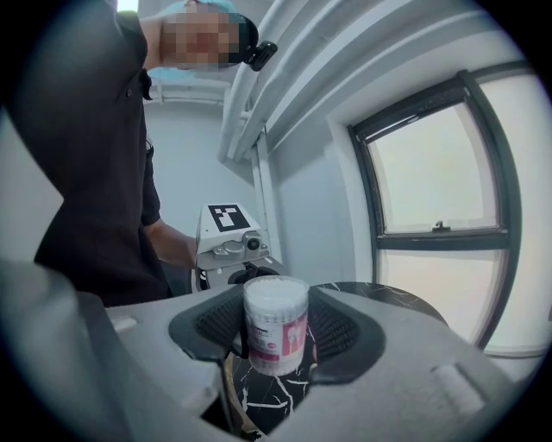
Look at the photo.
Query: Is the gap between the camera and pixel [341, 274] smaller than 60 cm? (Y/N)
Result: N
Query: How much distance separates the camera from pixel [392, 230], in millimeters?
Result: Roughly 763 mm
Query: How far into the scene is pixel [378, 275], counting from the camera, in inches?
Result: Roughly 31 in
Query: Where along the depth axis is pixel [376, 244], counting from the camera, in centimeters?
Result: Roughly 80 cm
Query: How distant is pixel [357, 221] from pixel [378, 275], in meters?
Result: Roughly 0.50 m
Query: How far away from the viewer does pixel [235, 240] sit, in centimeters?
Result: Roughly 17 cm
